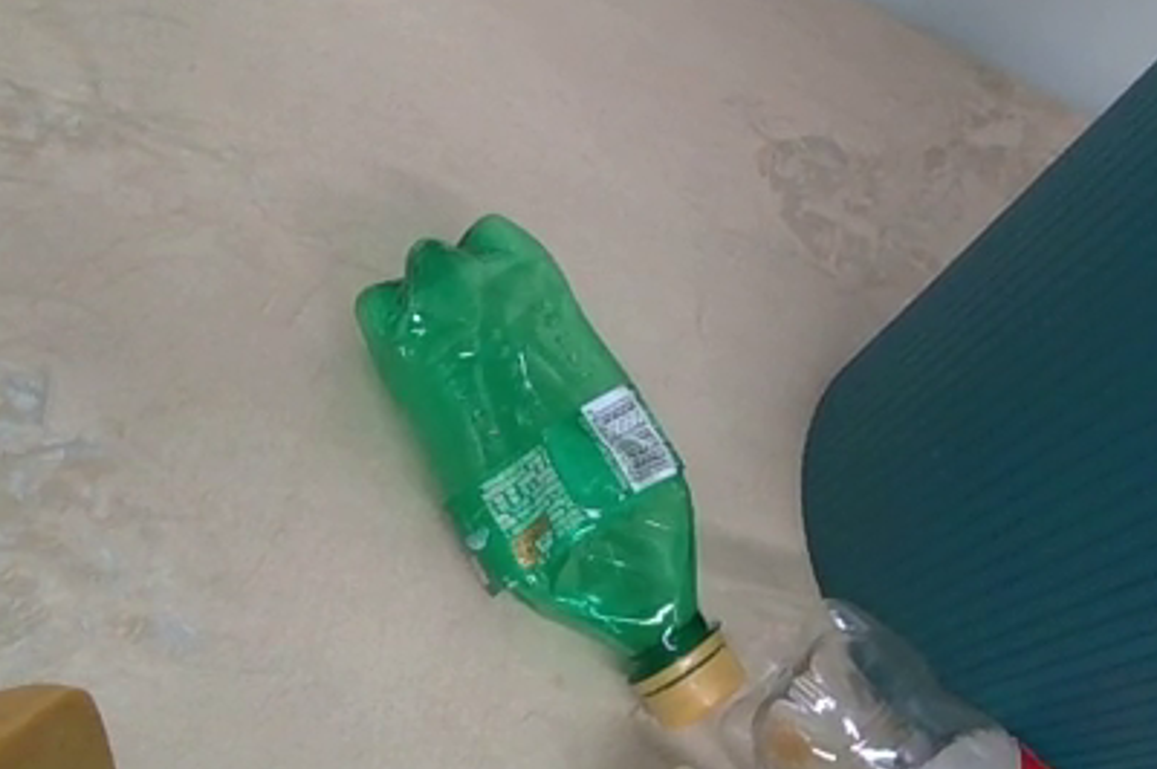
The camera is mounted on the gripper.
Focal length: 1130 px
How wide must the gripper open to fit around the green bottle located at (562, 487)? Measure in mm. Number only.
66
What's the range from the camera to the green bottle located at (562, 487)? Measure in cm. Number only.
32.9
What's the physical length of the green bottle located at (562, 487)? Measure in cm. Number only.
14.5
